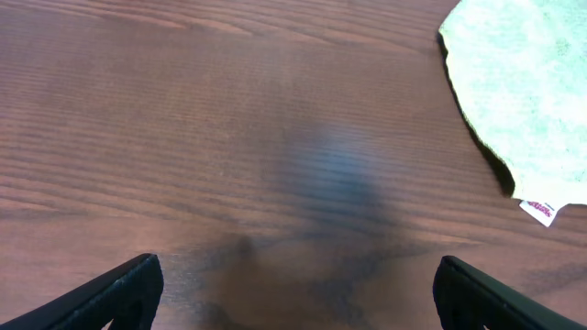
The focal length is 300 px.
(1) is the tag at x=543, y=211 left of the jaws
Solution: No
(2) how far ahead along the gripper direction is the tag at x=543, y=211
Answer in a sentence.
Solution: The fingertips would draw level with the tag at x=543, y=211 after a forward move of 104 mm.
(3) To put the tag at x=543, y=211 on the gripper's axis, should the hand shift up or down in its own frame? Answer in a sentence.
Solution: In the gripper's frame, pointing straight at the tag at x=543, y=211 requires the gripper to move down.
